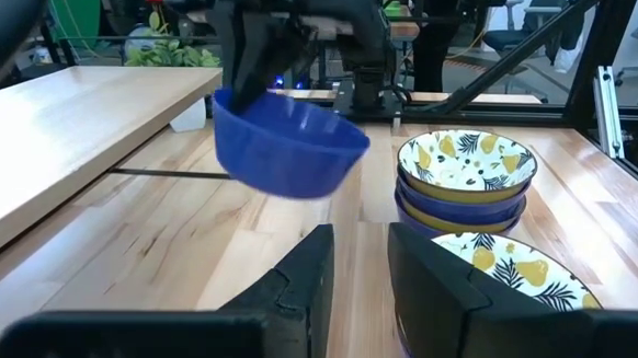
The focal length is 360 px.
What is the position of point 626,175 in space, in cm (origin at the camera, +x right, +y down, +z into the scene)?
(41.7, -0.4, 46.1)

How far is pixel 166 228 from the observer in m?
0.398

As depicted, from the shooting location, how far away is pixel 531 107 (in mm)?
633

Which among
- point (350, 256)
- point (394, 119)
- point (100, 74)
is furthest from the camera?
point (394, 119)

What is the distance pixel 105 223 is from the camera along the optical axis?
0.410 meters

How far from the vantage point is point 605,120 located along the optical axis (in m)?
0.523

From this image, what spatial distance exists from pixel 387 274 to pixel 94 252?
0.969 feet

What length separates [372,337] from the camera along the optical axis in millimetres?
270

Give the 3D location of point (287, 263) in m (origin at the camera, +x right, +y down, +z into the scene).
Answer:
(-0.007, 0.018, 0.077)

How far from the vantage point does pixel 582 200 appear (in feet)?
1.362

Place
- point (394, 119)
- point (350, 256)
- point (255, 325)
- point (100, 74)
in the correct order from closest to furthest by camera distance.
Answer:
1. point (255, 325)
2. point (350, 256)
3. point (100, 74)
4. point (394, 119)

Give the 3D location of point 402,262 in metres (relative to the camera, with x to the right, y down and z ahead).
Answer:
(0.021, 0.021, 0.089)

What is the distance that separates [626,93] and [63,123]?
3876 millimetres

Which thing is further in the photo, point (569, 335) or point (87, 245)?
point (87, 245)

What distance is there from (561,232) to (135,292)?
16.84 inches

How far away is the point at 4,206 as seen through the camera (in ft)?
0.586

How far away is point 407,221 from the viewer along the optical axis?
0.340 meters

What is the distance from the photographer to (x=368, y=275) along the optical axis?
32.7 cm

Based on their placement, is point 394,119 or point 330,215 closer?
point 330,215

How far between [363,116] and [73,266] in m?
0.466

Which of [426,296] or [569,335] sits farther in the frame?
[426,296]

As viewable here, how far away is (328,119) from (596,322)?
246 millimetres

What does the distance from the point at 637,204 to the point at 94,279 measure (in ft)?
1.951
